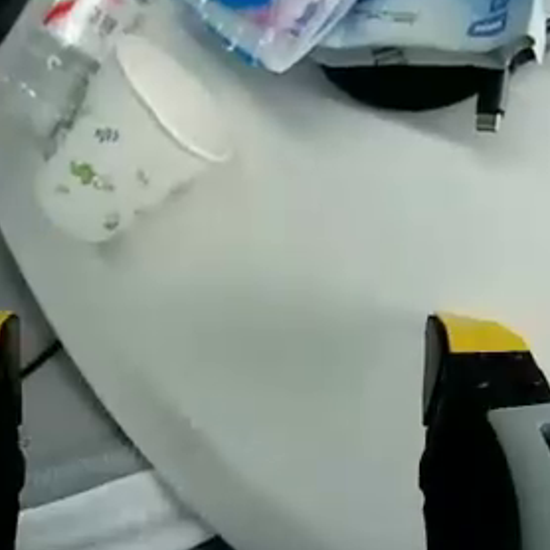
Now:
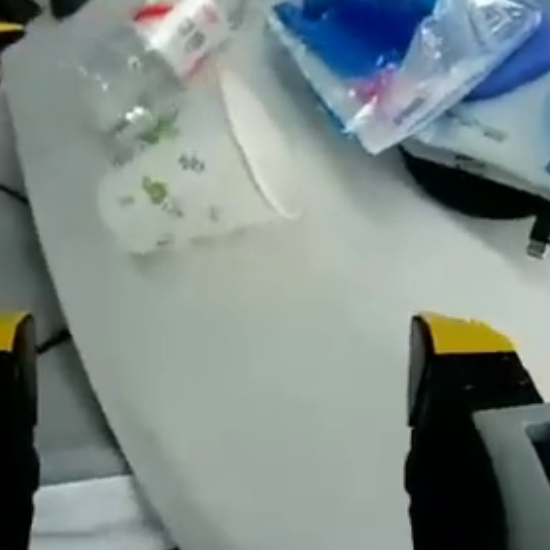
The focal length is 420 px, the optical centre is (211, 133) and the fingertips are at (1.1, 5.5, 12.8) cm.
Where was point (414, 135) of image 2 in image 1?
[321, 43]
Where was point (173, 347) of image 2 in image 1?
[149, 325]
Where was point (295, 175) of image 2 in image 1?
[221, 119]
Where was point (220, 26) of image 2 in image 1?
[128, 5]
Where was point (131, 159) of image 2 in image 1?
[56, 149]
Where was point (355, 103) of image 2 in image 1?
[256, 31]
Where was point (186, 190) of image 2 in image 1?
[109, 162]
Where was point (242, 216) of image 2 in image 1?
[172, 173]
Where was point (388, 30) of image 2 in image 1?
out of view
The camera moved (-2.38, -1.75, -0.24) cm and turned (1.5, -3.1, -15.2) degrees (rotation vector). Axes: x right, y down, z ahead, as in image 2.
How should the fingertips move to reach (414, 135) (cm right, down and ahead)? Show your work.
In image 1: (321, 43)
Lens distortion: too large to triangulate
Estimated depth ≈ 15.5 cm
Right of the camera ≈ 8.1 cm
Down from the camera ≈ 0.1 cm
Offset = (right, down, depth) − fingertips = (8.1, 0.1, 15.5) − (1.1, 5.5, 12.8) = (7.0, -5.4, 2.7) cm
Is that point where the fingertips would close? no
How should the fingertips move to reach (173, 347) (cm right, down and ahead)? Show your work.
In image 1: (149, 325)
Lens distortion: too large to triangulate
Estimated depth ≈ 18.5 cm
Right of the camera ≈ -1.9 cm
Down from the camera ≈ 10.4 cm
Offset = (right, down, depth) − fingertips = (-1.9, 10.4, 18.5) − (1.1, 5.5, 12.8) = (-3.0, 4.9, 5.7) cm
Is that point where the fingertips would close? no
